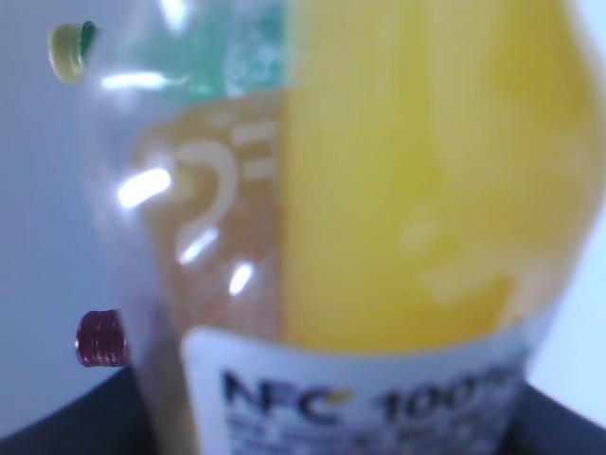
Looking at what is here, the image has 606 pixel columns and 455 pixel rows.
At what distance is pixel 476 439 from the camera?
7.5cm

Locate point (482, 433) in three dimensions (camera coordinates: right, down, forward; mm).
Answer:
(28, 34, 74)

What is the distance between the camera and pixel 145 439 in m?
0.068

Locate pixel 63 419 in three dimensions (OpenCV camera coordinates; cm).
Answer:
(-3.6, 3.0, 7.0)

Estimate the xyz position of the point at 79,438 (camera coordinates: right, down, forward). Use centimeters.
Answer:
(-3.1, 3.0, 6.4)

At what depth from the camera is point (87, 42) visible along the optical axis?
25.9cm

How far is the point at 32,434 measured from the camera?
0.065 m

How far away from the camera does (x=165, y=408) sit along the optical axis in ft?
0.256

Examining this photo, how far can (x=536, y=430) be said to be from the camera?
0.067 metres

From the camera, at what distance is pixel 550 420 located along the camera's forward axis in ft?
0.229

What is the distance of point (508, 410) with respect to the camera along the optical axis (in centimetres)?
7.3

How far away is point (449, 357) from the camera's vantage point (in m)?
0.091
